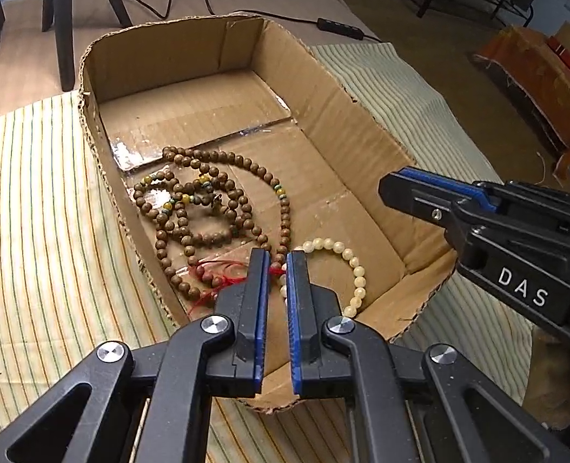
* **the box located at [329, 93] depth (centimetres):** 24.4
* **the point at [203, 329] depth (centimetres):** 8.2
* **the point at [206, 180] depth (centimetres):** 21.9
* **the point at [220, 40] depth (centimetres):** 25.3
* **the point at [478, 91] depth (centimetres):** 117.5
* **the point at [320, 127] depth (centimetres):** 26.3
